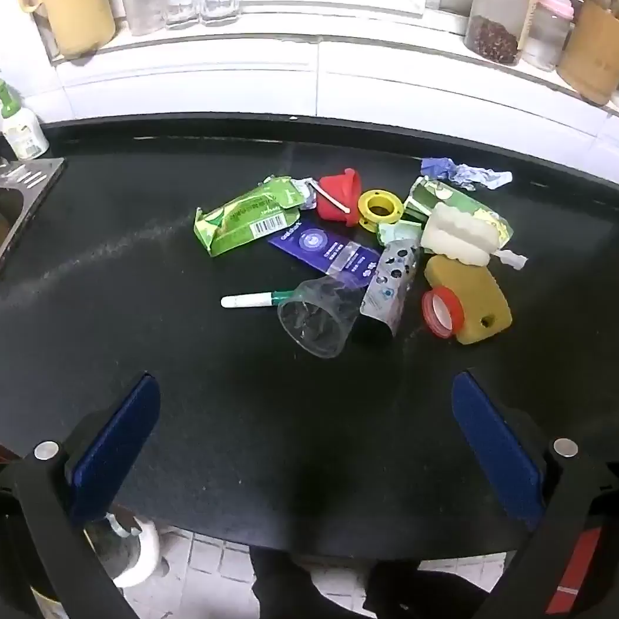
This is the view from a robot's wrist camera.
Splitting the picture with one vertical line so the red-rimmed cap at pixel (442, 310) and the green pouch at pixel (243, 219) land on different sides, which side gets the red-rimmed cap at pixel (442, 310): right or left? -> Right.
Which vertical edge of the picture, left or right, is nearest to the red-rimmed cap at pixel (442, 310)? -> Right.
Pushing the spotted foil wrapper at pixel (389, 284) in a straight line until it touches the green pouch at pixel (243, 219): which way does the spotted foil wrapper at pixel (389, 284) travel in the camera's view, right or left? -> Left.
